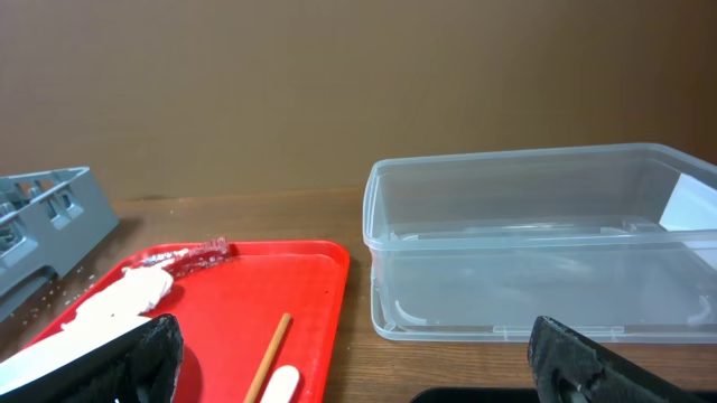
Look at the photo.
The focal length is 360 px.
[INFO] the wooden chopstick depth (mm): 294
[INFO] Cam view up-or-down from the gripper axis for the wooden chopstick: down
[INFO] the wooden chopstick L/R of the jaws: left
